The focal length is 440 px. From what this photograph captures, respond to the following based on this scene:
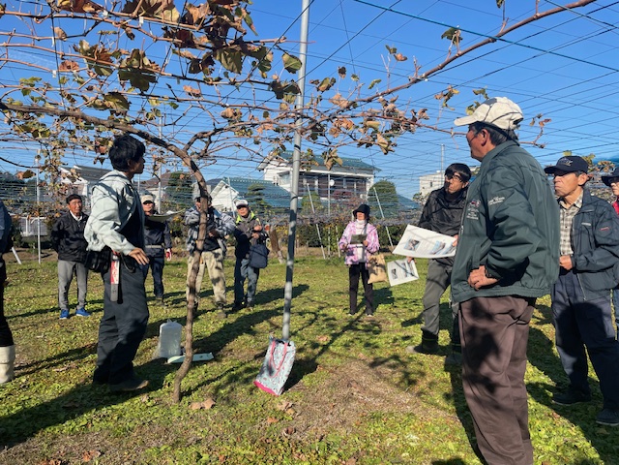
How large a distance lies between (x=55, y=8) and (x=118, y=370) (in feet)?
9.64

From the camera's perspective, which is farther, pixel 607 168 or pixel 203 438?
pixel 607 168

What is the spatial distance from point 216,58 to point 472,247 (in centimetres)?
191

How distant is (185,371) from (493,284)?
8.62 feet

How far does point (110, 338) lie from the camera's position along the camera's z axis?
159 inches

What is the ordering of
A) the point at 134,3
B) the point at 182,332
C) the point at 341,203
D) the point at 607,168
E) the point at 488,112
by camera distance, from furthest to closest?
the point at 341,203 > the point at 607,168 > the point at 182,332 > the point at 488,112 > the point at 134,3

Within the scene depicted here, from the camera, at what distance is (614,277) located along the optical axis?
366cm

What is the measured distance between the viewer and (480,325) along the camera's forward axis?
2.73 m

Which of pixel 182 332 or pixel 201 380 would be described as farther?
pixel 182 332

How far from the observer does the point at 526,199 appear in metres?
2.57

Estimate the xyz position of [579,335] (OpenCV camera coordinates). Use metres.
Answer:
(2.34, 0.89, 3.83)

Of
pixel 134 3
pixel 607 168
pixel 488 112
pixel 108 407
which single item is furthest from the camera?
pixel 607 168

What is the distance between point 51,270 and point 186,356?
1395 cm

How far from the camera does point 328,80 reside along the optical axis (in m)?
3.78

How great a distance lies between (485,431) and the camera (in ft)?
8.87

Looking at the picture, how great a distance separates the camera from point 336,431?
3359mm

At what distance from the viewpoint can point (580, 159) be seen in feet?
12.3

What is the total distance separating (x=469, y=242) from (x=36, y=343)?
5567 mm

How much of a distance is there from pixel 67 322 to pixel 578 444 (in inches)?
271

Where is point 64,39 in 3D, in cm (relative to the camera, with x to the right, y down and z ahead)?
(-138, -109, 249)

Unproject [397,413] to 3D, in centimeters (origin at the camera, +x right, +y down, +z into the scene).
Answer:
(73, 150, 367)

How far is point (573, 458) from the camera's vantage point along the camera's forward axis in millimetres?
3053

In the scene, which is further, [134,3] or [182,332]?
[182,332]
